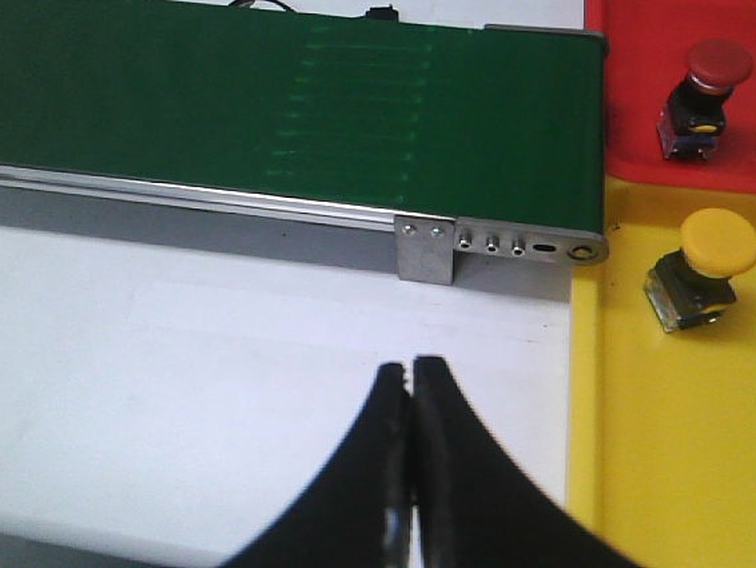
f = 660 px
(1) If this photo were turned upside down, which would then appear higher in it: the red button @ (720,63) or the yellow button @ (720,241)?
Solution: the yellow button
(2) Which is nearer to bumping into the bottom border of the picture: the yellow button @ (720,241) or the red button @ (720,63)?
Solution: the yellow button
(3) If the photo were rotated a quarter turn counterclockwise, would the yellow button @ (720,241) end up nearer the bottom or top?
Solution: top
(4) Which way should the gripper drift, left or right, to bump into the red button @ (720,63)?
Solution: right
